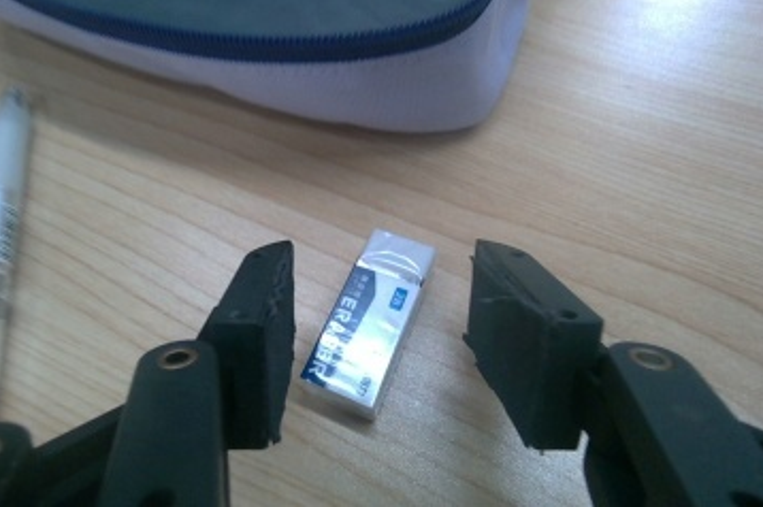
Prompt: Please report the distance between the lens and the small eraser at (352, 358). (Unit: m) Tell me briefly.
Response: The small eraser at (352, 358) has a depth from the camera of 0.102 metres.

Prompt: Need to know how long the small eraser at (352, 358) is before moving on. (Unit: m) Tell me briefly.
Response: Physically, the small eraser at (352, 358) is about 0.043 metres in length.

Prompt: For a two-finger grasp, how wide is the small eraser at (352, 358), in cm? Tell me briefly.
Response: The breadth of the small eraser at (352, 358) is about 1.8 centimetres.

